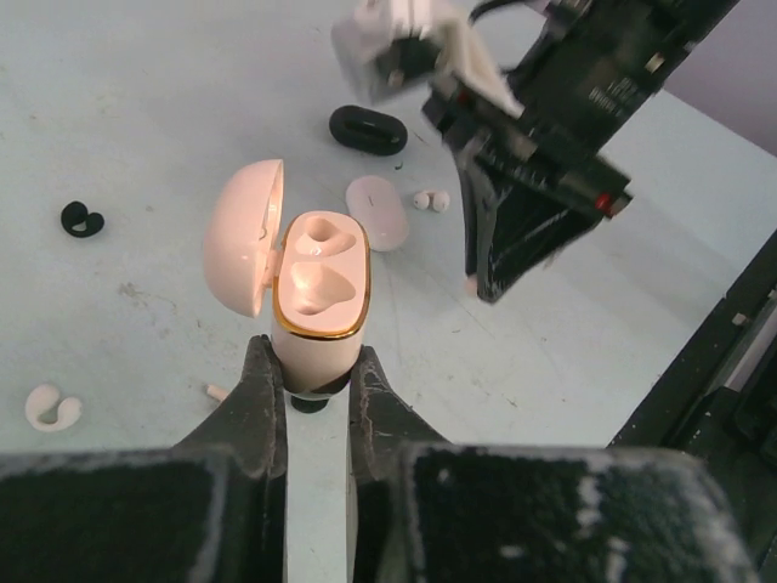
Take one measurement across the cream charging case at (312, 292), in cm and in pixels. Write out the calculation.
Actual size ≈ 4.9 cm
Endpoints: (227, 183), (359, 352)
Size in the image = √((359 − 227)² + (352 − 183)²) = 214 px
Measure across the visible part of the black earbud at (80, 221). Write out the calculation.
Actual size ≈ 2.6 cm
Endpoints: (63, 211), (98, 232)
Size in the image = √((98 − 63)² + (232 − 211)²) = 41 px
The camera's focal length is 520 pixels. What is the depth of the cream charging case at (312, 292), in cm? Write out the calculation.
Distance = focal length × actual size / size in the image = 520 × 4.9 / 214 = 11.9 cm
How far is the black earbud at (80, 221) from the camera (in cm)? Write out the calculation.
Distance = focal length × actual size / size in the image = 520 × 2.6 / 41 = 33.0 cm
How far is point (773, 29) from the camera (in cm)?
52.8
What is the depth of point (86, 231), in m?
0.346
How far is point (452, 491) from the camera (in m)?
0.033
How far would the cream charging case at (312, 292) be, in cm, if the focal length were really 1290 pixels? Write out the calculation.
Distance = focal length × actual size / size in the image = 1290 × 4.9 / 214 = 29.5 cm
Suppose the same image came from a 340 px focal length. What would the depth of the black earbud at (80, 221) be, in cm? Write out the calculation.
Distance = focal length × actual size / size in the image = 340 × 2.6 / 41 = 21.6 cm
